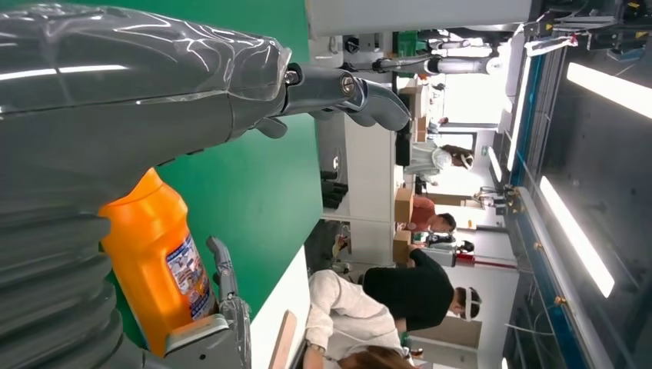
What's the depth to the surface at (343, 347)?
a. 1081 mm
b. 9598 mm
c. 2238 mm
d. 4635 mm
a
